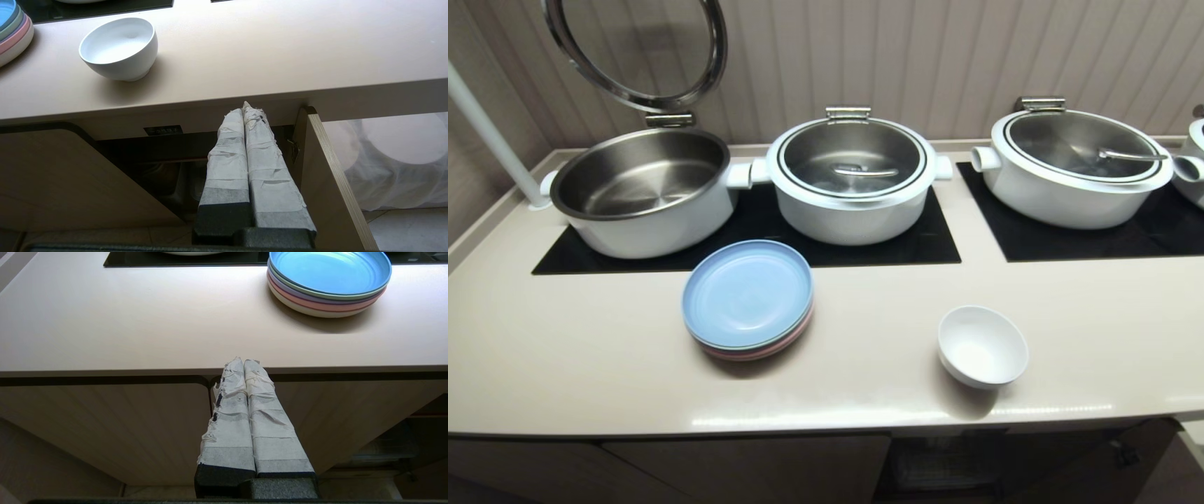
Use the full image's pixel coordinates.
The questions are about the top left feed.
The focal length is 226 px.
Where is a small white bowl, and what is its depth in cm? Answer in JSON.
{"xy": [119, 48], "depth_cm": 38.8}
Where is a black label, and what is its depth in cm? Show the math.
Location: (164, 130)
Endpoints: (146, 132), (182, 129)
Span in pixels = √((182 − 146)² + (132 − 129)²) = 36 px
True span ≈ 6.9 cm
Distance = focal length × true span / span in pixels = 226 × 6.9 / 36 = 43.3 cm
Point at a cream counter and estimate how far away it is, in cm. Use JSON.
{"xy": [280, 45], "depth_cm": 38.3}
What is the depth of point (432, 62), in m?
0.335
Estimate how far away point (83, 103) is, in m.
0.347
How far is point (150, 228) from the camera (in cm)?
110.2
